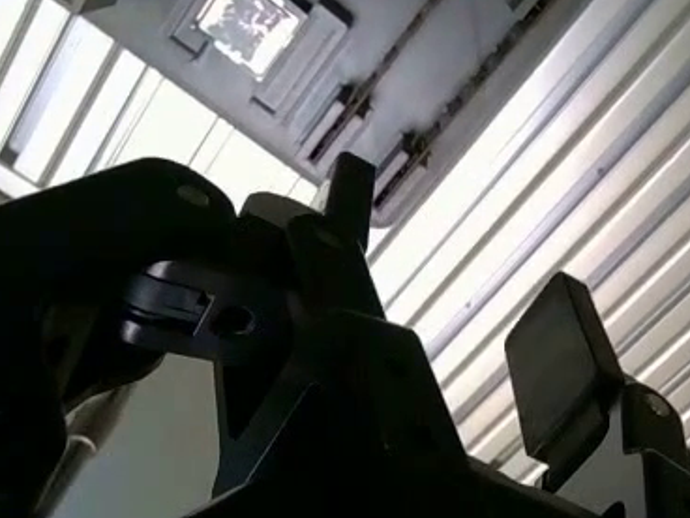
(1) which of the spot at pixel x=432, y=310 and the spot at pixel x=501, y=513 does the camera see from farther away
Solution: The spot at pixel x=432, y=310.
